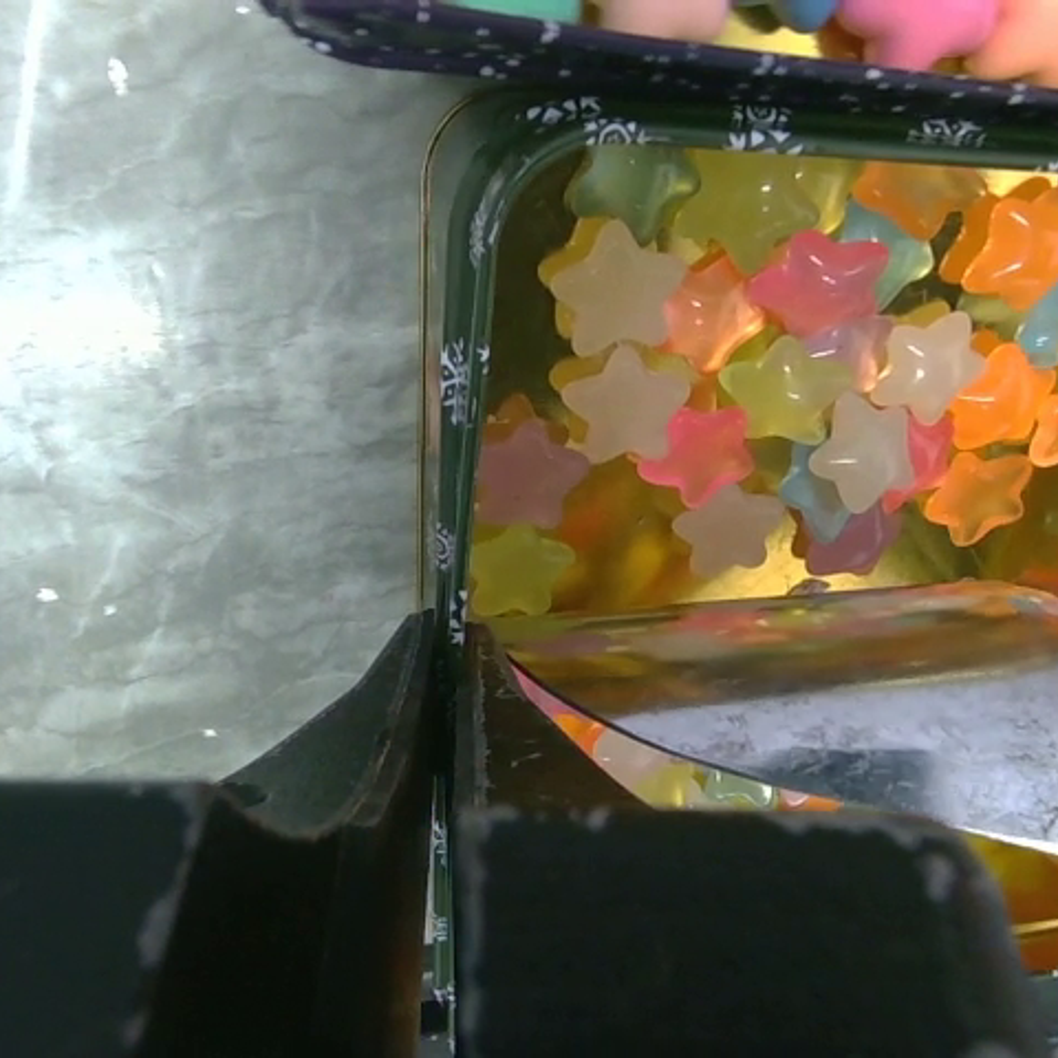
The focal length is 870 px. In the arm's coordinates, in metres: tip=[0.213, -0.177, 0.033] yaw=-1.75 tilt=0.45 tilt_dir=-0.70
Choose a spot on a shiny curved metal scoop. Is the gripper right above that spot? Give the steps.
Shiny curved metal scoop: pixel (999, 710)
Spot straight below the gripper: (430, 566)
Error right in the image ≈ 0.088 m
Error up in the image ≈ -0.008 m
Image right, in the arm's axes = (cos(yaw), sin(yaw)) = (cos(-1.75), sin(-1.75)) = (-0.178, -0.984)
Image up, in the arm's axes = (-sin(yaw), cos(yaw)) = (0.984, -0.178)
Move = error right * image right + error up * image up = 0.088 * (-0.178, -0.984) + (-0.008) * (0.984, -0.178) = (-0.024, -0.085) m
Goal = tip + move = (0.213, -0.177) + (-0.024, -0.085) = (0.189, -0.262) m
Distance to move = sqrt((-0.024)^2 + (-0.085)^2) = 0.088 m
Lined up (within 0.02 m)? 0.088 >= 0.02, so no
